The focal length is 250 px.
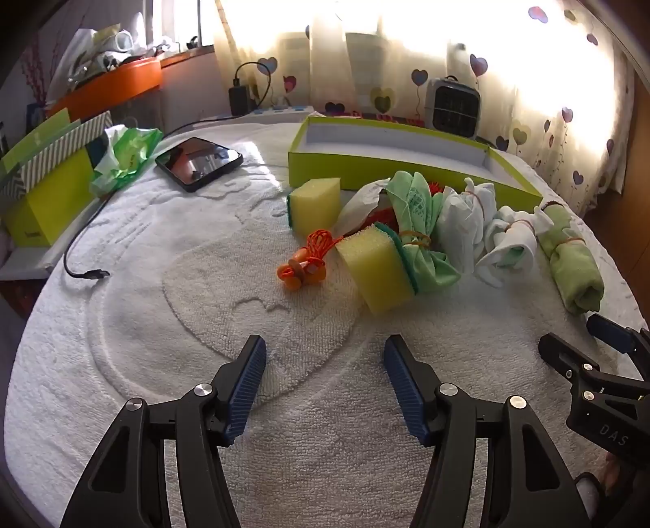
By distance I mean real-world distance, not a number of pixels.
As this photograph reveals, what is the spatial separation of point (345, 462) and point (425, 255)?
0.384 feet

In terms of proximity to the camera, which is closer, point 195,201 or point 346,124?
point 195,201

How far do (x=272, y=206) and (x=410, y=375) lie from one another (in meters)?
0.17

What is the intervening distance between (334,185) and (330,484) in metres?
0.18

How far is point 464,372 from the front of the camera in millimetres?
110

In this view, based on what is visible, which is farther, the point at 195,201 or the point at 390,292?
the point at 195,201

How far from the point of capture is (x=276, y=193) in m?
0.22

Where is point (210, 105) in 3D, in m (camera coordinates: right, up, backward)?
(-0.275, 0.413, -0.455)

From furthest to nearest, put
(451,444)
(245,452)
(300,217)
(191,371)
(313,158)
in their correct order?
(313,158)
(300,217)
(191,371)
(245,452)
(451,444)

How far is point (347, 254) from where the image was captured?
0.12 m

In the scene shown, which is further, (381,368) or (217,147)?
(217,147)

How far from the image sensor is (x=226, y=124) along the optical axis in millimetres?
376

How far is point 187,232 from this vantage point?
7.16 inches

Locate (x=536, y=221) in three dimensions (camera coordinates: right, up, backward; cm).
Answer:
(18.3, 4.7, -15.4)

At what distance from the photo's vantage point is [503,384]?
0.10 metres

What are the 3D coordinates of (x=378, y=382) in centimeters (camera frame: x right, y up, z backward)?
(2.6, -5.0, -11.0)

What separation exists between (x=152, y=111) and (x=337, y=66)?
444mm

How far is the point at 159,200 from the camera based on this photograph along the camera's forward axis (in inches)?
8.61

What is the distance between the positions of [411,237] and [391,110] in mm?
524

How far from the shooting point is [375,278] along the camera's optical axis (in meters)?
0.12

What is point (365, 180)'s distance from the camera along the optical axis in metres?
0.20

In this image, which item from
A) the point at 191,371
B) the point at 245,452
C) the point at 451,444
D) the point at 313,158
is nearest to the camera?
the point at 451,444
